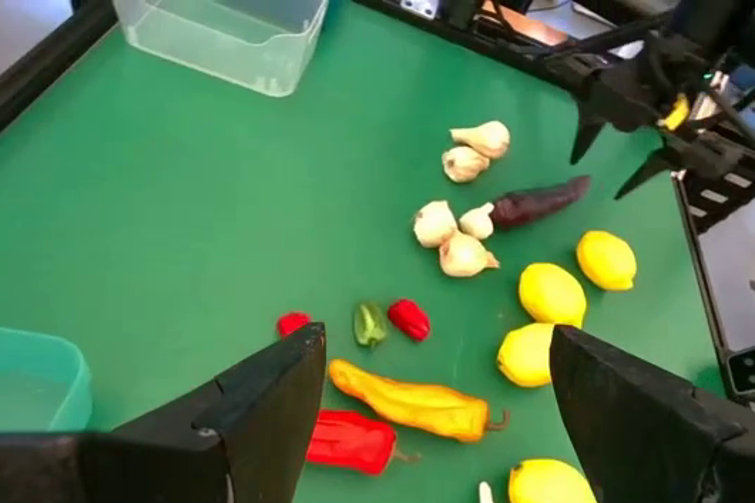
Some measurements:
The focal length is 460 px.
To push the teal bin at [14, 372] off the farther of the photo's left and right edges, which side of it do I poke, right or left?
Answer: left
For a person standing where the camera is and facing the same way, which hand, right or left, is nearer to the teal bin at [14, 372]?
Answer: left
